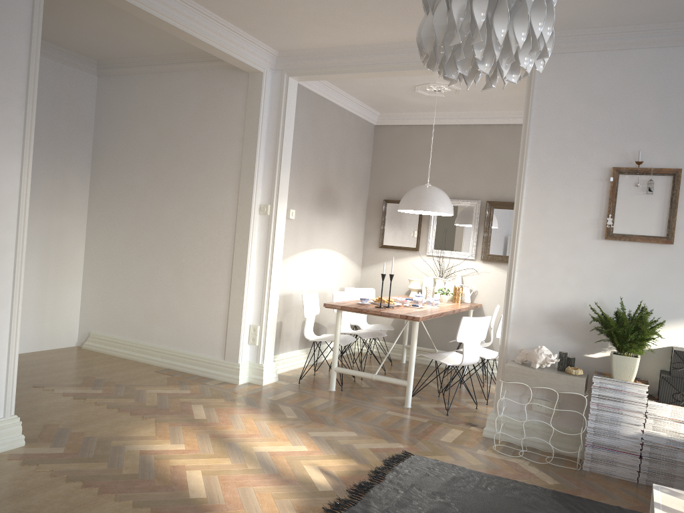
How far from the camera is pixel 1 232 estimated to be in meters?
3.05

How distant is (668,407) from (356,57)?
3.26 m

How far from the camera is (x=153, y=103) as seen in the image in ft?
18.0

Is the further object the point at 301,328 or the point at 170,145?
the point at 301,328

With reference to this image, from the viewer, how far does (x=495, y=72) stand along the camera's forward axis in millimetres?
1675

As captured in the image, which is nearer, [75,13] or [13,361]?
[13,361]

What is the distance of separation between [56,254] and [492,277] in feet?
14.3

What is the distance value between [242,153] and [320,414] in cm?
224

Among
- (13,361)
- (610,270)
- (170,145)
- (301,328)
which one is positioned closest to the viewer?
(13,361)

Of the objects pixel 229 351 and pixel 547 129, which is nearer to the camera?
pixel 547 129

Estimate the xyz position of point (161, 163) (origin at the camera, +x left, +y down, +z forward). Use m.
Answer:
(1.65, -0.93, 5.42)

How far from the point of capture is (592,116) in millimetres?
3898

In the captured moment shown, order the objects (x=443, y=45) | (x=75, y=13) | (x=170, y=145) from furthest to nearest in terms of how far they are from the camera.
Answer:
(x=170, y=145) → (x=75, y=13) → (x=443, y=45)

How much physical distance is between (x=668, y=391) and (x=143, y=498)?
2.94 meters

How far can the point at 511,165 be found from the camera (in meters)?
6.22

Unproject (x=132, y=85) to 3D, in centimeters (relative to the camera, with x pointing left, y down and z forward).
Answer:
(198, -171, 560)

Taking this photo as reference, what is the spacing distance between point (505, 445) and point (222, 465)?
6.36ft

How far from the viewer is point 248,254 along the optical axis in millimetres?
4977

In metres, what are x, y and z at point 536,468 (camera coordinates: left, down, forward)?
(-1.19, 1.24, 3.62)

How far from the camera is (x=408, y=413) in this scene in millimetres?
4566

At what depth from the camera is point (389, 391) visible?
523 centimetres

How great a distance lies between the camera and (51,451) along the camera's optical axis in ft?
10.5

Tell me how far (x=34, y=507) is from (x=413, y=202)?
383 cm
